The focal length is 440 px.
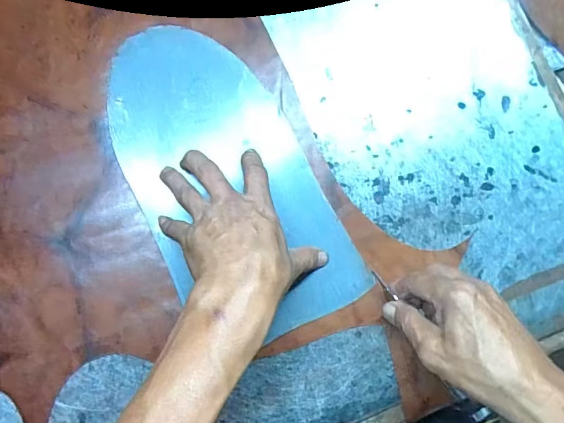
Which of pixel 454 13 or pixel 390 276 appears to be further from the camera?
pixel 454 13

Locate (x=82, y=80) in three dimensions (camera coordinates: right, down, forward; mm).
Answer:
(-179, -118, 396)

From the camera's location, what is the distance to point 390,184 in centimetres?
42.0

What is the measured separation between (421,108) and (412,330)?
8.49 inches

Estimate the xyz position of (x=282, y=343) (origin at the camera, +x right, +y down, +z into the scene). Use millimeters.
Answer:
(1, 119, 398)

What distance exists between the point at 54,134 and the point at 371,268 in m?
0.310

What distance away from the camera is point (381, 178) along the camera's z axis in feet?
1.377

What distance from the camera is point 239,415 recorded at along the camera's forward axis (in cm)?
38.5

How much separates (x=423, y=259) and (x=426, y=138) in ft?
0.385

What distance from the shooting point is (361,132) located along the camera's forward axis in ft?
1.386

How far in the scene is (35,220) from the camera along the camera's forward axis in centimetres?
38.2

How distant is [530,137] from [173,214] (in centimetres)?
35.1

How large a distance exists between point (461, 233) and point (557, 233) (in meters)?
0.092

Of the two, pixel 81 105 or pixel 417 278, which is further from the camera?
pixel 81 105

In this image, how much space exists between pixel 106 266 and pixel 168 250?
56 millimetres

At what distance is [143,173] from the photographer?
39.5cm

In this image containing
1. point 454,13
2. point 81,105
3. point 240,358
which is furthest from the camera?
point 454,13

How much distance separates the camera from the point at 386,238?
1.349 ft

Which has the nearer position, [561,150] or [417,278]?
[417,278]

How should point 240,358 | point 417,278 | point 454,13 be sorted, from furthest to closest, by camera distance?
point 454,13 → point 417,278 → point 240,358

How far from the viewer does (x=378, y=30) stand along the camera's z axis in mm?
444

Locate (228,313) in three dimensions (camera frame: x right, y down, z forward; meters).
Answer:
(-0.032, 0.062, 0.269)

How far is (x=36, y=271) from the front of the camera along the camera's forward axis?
1.244 feet
